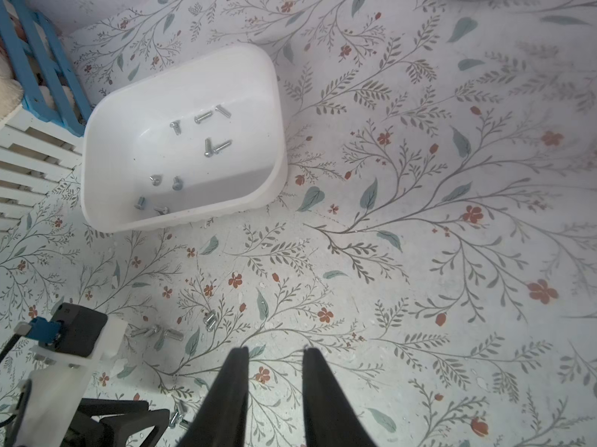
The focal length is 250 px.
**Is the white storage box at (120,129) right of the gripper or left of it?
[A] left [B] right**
[A] left

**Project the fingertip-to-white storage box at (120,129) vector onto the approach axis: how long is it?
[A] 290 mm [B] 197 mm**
[A] 290 mm

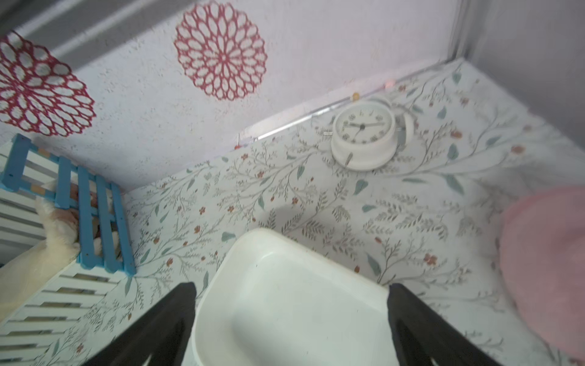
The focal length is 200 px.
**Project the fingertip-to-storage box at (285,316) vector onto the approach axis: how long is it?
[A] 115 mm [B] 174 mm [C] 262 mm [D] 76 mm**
[A] 115 mm

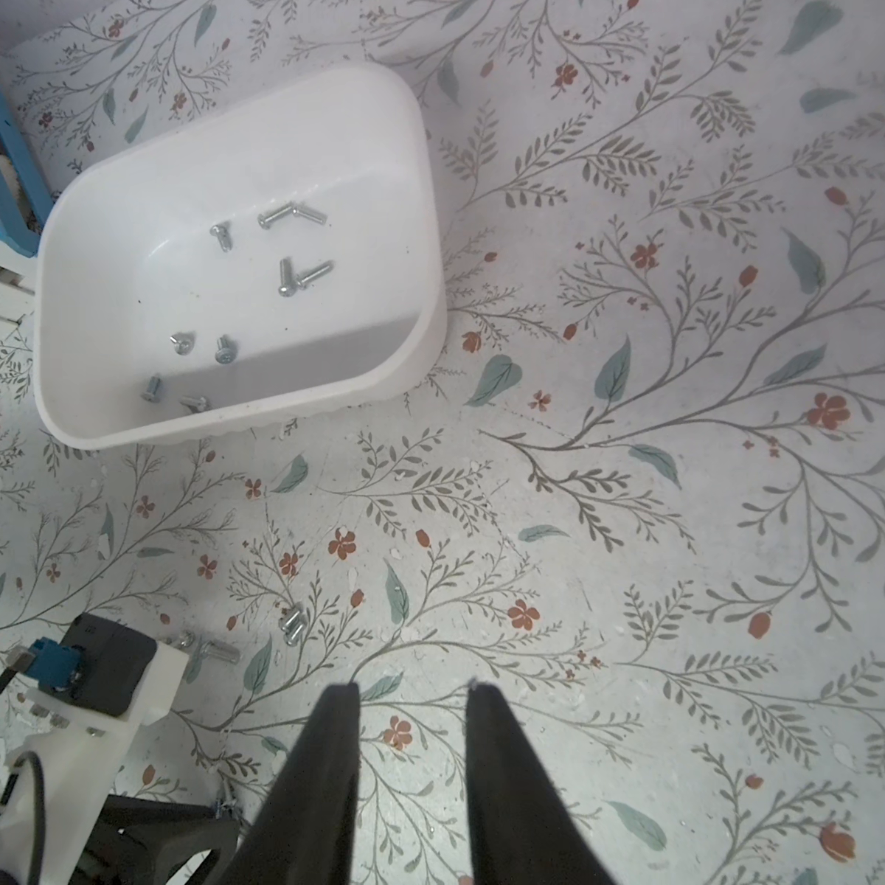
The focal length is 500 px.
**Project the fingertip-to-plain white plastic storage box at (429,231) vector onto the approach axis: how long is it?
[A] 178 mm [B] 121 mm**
[A] 178 mm

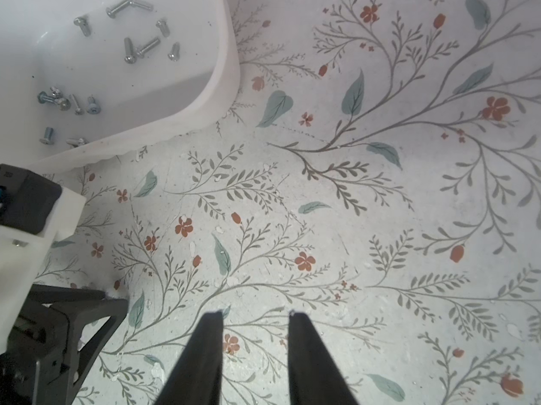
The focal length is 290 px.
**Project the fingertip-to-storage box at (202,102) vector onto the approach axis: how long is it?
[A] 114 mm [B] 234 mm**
[A] 114 mm

